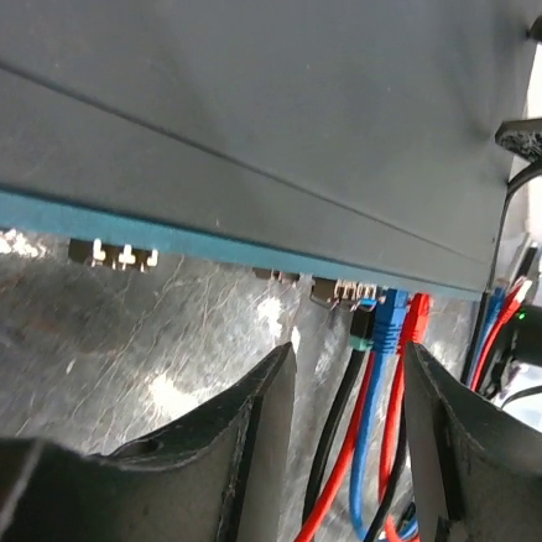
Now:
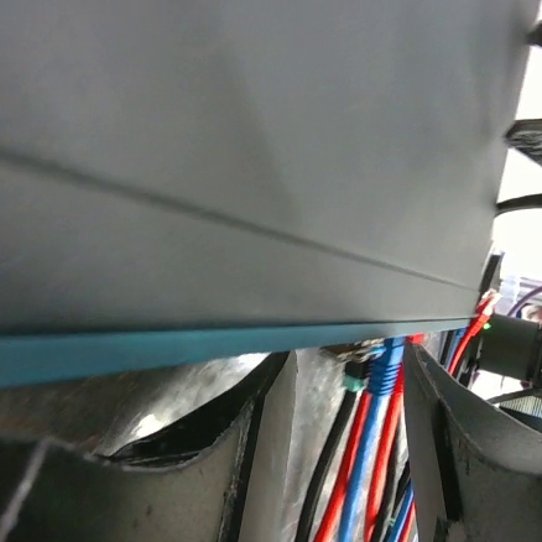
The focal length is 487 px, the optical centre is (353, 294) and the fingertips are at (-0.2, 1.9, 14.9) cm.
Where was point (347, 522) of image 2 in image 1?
[357, 475]
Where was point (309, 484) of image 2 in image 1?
[320, 441]
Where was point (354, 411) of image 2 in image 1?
[361, 371]
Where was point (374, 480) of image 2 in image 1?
[385, 440]
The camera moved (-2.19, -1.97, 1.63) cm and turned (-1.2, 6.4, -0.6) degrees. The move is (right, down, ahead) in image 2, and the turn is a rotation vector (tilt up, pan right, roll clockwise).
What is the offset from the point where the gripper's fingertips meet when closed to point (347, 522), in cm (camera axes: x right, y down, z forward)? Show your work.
Same point in image 1: (357, 475)
Lens distortion: small
Without the rotation = (357, 475) rotated by (1.2, -6.4, 0.6) degrees = (301, 464)
Disparity in y = 464 - 522 = -58 px
Pixels from centre = 464 - 294 = 170 px
Depth = (focal length * move down - pixels from centre * move ahead) / disparity = (487 * (-1.97) - 170 * 1.63) / (-58) = (-959.39 - 277.1) / (-58) = -1236.49 / (-58) = 21.3 cm
Right of the camera = (x - centre x) * depth / focal length = (347 - 353) * 21.3 / 487 = -0.3 cm
Down from the camera = (y - centre y) * depth / focal length = (522 - 294) * 21.3 / 487 = 10.0 cm
Offset = (right, down, depth) - fingertips = (-0.3, 10.0, 21.3) - (-0.2, 1.9, 14.9) = (-0.1, 8.1, 6.4) cm
Between the fingers? no
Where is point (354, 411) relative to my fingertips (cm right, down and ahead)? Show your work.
Same point in image 1: (361, 371)
Lens distortion: small
Without the rotation = (361, 371) rotated by (1.2, -6.4, 0.6) degrees = (306, 361)
Disparity in y = 361 - 411 = -50 px
Pixels from centre = 361 - 294 = 67 px
Depth = (focal length * move down - pixels from centre * move ahead) / disparity = (487 * (-1.97) - 67 * 1.63) / (-50) = (-959.39 - 109.21) / (-50) = -1068.6 / (-50) = 21.4 cm
Right of the camera = (x - centre x) * depth / focal length = (354 - 353) * 21.4 / 487 = 0.0 cm
Down from the camera = (y - centre y) * depth / focal length = (411 - 294) * 21.4 / 487 = 5.1 cm
Offset = (right, down, depth) - fingertips = (0.0, 5.1, 21.4) - (-0.2, 1.9, 14.9) = (0.2, 3.2, 6.5) cm
Between the fingers? no
